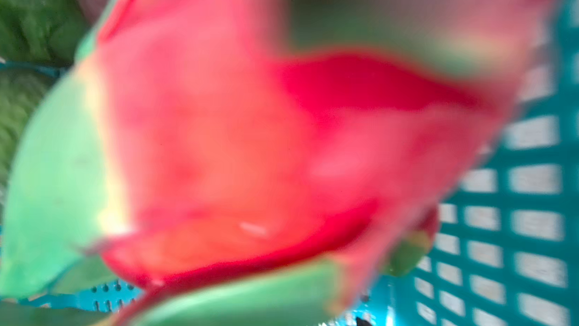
Q: Is the gripper's horizontal pixel coordinate smaller or larger than the green fruit at pixel (2,86)'s, when x is measured from the right edge of the camera image?
A: smaller
Q: Does the teal basket at pixel (492,318) come after or before the image centre in a right-to-left scan?
A: before
